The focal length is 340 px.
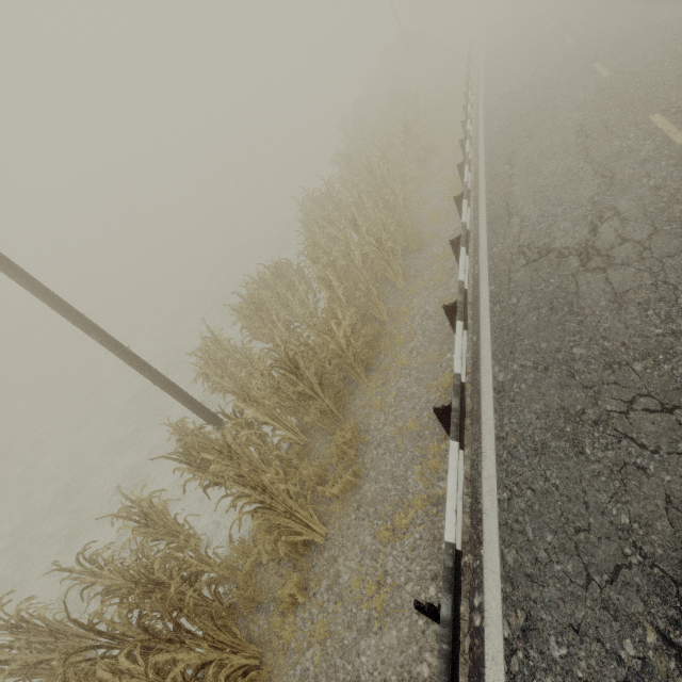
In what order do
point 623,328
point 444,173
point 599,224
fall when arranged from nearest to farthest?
point 623,328 < point 599,224 < point 444,173

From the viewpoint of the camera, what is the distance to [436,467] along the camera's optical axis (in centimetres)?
468

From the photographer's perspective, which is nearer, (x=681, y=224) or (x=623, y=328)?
(x=623, y=328)

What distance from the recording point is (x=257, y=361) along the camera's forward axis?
7492 millimetres

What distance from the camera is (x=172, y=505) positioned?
25.5 ft

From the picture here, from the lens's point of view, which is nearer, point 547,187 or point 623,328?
point 623,328

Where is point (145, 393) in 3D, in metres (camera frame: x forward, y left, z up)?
(13.23, 7.59, -2.05)

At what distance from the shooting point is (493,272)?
6773mm

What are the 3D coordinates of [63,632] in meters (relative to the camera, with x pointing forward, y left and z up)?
(5.78, 4.71, -4.94)

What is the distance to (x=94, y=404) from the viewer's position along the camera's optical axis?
51.8 feet

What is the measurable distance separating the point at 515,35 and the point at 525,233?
22.9 m

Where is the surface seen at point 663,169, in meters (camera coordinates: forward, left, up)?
(6.17, -5.83, 3.10)

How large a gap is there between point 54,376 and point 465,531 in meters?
30.7

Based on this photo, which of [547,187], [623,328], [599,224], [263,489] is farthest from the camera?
[547,187]

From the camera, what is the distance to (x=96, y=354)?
74.9 feet

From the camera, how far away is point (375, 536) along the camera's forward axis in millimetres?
4543

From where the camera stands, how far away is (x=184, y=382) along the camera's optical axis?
1201 cm

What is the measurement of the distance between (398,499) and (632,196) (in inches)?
263

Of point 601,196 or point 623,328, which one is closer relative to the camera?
point 623,328
